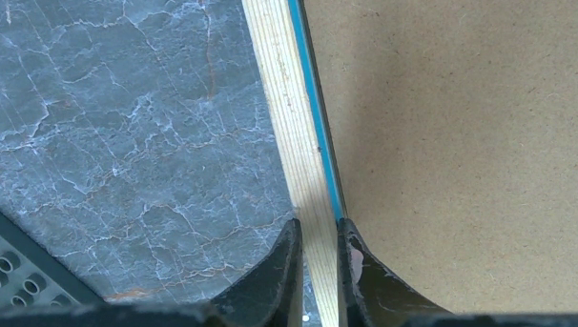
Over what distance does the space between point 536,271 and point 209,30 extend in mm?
151

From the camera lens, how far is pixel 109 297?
0.217 m

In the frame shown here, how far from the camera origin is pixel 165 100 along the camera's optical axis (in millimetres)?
168

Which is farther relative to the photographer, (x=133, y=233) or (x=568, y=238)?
(x=133, y=233)

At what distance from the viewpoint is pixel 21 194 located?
208 mm

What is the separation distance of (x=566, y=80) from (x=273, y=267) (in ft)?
0.355

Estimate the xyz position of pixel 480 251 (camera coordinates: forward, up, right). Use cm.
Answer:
(15.1, -3.4, 7.4)

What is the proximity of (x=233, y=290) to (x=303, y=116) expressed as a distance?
7.3cm

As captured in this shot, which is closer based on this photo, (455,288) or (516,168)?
(516,168)

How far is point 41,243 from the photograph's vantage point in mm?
216

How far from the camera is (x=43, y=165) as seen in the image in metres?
0.198

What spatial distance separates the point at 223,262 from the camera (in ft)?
0.619

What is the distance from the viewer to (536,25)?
121 mm

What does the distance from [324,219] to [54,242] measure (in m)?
0.144

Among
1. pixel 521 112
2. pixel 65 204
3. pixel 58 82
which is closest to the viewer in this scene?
pixel 521 112

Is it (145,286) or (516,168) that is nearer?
(516,168)

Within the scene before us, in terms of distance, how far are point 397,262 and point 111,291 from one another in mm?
145

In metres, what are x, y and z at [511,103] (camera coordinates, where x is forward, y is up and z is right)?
(0.131, 0.020, 0.074)

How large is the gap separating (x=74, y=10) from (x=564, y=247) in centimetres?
20.4

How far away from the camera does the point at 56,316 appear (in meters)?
0.035

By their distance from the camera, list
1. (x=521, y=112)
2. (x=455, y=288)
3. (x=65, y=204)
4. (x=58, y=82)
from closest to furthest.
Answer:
1. (x=521, y=112)
2. (x=455, y=288)
3. (x=58, y=82)
4. (x=65, y=204)

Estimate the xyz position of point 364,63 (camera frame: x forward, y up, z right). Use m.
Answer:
(0.141, 0.034, 0.026)

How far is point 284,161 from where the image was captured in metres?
0.150
